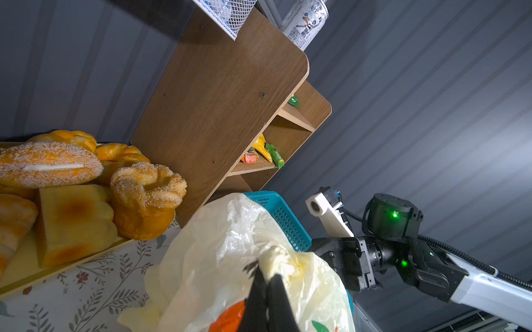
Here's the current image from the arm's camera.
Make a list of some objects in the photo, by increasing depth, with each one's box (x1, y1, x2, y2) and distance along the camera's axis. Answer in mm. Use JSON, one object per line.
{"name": "white cylindrical container", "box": [278, 0, 328, 51], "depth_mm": 296}
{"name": "wooden shelf", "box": [130, 8, 309, 227], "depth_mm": 358}
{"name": "wooden shelf", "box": [227, 153, 276, 177], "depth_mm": 514}
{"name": "yellow snack package", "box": [252, 134, 273, 163], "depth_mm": 526}
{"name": "teal plastic basket", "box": [244, 191, 311, 252], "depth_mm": 564}
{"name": "green snack package", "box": [265, 143, 285, 169], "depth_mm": 584}

